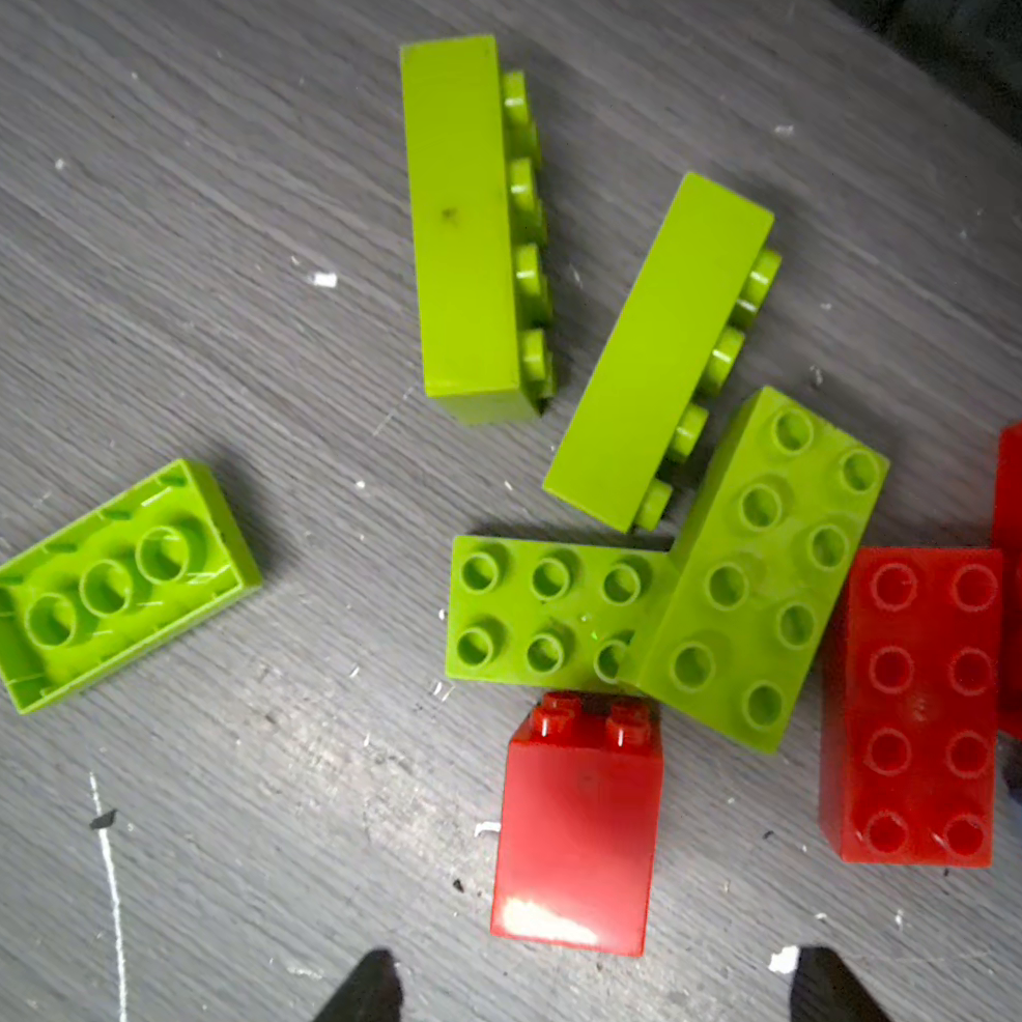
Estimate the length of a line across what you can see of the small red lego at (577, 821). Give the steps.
True size ≈ 3.1 cm
Endpoints: (502, 813), (656, 830)
Size in pixels = √((656 − 502)² + (830 − 813)²) = 155 px
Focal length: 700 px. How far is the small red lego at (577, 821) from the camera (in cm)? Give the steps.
Distance = focal length × true size / size in pixels = 700 × 3.1 / 155 = 14.0 cm
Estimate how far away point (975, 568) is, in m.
0.143
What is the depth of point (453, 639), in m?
0.156
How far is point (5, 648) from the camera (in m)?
0.166
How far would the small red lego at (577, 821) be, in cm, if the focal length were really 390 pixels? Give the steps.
Distance = focal length × true size / size in pixels = 390 × 3.1 / 155 = 7.8 cm
